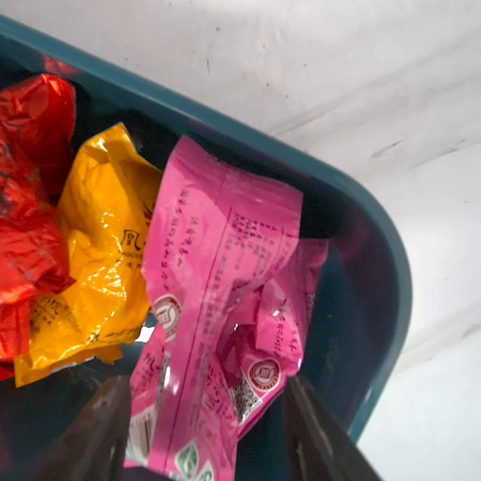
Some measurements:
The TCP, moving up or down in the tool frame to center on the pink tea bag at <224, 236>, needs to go 3.5 cm up.
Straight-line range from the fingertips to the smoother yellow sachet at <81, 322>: 6.4 cm.
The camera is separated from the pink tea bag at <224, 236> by 10.4 cm.
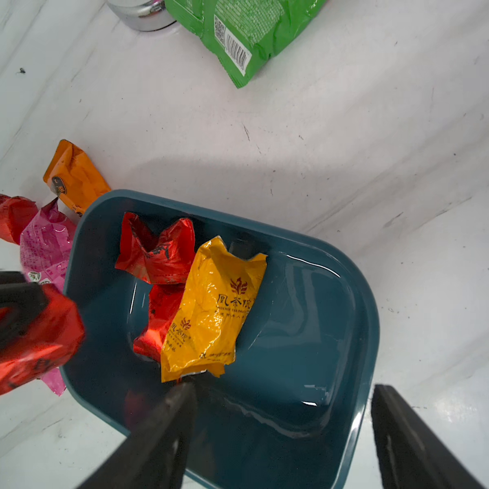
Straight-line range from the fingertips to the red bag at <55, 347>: 15.0 cm.
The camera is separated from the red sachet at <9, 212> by 29.7 cm.
